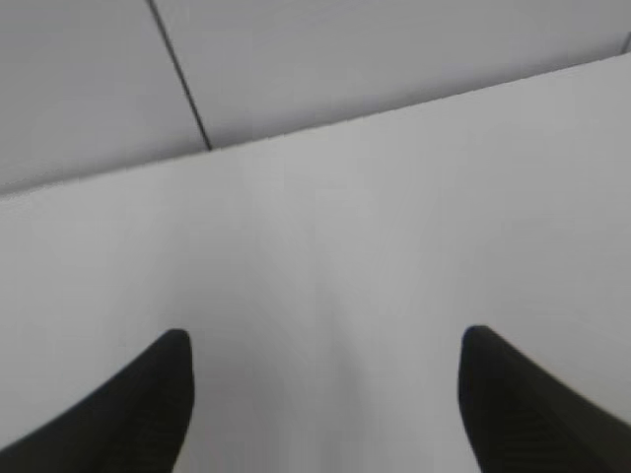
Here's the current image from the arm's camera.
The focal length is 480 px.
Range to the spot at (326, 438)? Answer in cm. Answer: Estimated at 28.6 centimeters.
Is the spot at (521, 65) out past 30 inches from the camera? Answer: No.
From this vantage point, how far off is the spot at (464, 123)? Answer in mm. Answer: 410 millimeters or so.
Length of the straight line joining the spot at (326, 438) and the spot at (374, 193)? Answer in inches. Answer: I get 7.1 inches.
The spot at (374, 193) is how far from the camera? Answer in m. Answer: 0.380 meters.
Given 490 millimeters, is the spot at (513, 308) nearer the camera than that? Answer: Yes.
